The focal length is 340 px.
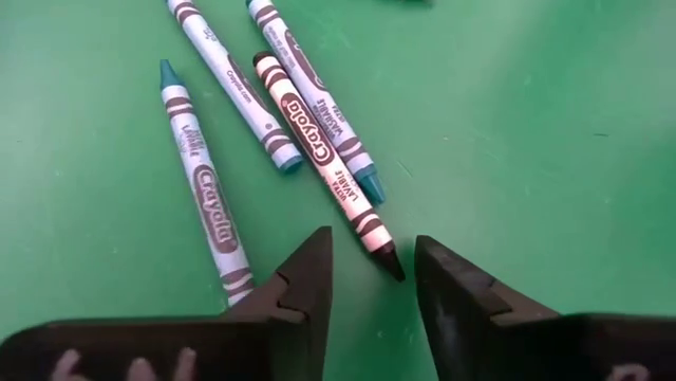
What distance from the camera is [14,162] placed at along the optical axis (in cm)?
10.5

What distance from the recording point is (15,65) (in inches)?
4.53

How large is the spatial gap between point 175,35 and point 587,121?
0.17 metres

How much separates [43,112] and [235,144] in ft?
0.20

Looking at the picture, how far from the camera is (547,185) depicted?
0.13m

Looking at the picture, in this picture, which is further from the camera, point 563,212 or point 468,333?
point 563,212

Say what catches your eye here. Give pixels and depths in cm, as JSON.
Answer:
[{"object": "green table", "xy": [549, 126], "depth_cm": 13.6}, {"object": "brown crayon", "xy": [321, 159], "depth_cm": 11.3}]

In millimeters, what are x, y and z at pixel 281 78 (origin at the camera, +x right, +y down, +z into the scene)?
(-21, -40, 119)

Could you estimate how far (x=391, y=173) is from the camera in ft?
0.40

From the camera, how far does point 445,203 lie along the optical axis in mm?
120

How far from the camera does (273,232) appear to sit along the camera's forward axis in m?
0.11

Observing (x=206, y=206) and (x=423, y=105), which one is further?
(x=423, y=105)

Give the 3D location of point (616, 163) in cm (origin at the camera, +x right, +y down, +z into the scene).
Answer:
(11.0, -1.1, 13.5)

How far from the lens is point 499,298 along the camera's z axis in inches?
2.56

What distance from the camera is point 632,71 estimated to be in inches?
5.97

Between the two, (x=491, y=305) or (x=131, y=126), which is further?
(x=131, y=126)

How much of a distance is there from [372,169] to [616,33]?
142mm

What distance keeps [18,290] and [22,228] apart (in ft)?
0.06
